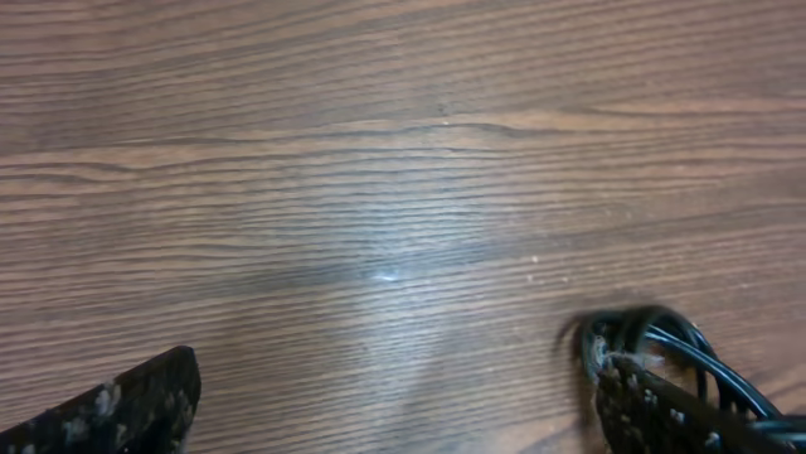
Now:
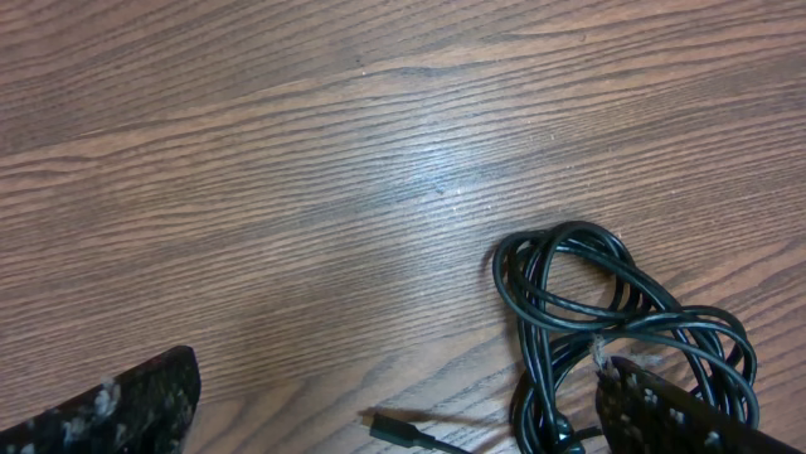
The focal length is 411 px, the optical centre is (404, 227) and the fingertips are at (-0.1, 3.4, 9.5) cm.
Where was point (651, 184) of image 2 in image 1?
[723, 276]
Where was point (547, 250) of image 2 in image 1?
[635, 334]
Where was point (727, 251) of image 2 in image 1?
[798, 354]
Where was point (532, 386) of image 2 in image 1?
out of view
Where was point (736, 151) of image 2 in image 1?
[800, 252]
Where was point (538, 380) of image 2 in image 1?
out of view
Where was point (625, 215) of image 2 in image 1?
[699, 304]
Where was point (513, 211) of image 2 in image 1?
[588, 287]
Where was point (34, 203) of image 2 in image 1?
[49, 212]
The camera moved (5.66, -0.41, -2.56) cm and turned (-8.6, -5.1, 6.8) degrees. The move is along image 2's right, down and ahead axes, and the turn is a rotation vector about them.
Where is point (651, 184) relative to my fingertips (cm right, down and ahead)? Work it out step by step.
Same point in image 1: (723, 276)
Lens distortion: small
Corrected for the turn = (723, 276) rotated by (8.6, 5.1, -6.8) degrees = (786, 172)
Shift in x = 786 − 651 = 135 px
Pixels from centre = 786 − 404 = 382 px
Depth = (focal length × move right − pixels from centre × move ahead) / shift = (411 × 5.66 − 382 × (-2.56)) / 135 = (2326.26 − (-977.92)) / 135 = 3304.18 / 135 = 24.5 cm
Right of the camera ≈ 14.9 cm
Down from the camera ≈ -2.6 cm
Offset = (right, down, depth) − fingertips = (14.9, -2.6, 24.5) − (-0.1, 3.4, 9.5) = (15.0, -6.0, 15.0) cm
If I closed now, would that point be between the fingertips? no
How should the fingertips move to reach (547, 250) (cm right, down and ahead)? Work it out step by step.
Same point in image 1: (635, 334)
Lens distortion: small
Corrected for the turn = (635, 334) rotated by (8.6, 5.1, -6.8) degrees = (688, 244)
Shift in x = 688 − 547 = 141 px
Pixels from centre = 688 − 404 = 284 px
Depth = (focal length × move right − pixels from centre × move ahead) / shift = (411 × 5.66 − 284 × (-2.56)) / 141 = (2326.26 − (-727.04)) / 141 = 3053.3 / 141 = 21.7 cm
Right of the camera = (x − centre x) × depth / focal length = (547 − 404) × 21.7 / 411 = 7.6 cm
Down from the camera = (y − centre y) × depth / focal length = (250 − 227) × 21.7 / 411 = 1.2 cm
Offset = (right, down, depth) − fingertips = (7.6, 1.2, 21.7) − (-0.1, 3.4, 9.5) = (7.7, -2.2, 12.2) cm
If I closed now, would that point be between the fingertips? no
